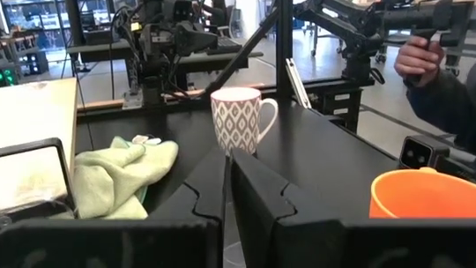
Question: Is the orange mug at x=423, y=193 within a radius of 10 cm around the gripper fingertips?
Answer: No

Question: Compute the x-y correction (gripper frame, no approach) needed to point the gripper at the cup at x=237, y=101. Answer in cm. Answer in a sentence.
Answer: You'd move 4.5 cm to the right and 8.3 cm down.

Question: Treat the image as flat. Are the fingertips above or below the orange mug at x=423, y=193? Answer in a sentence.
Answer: The fingertips appear above the orange mug at x=423, y=193 in the image.

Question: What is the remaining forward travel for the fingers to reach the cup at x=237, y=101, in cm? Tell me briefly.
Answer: 33.0 cm in the pointing direction.

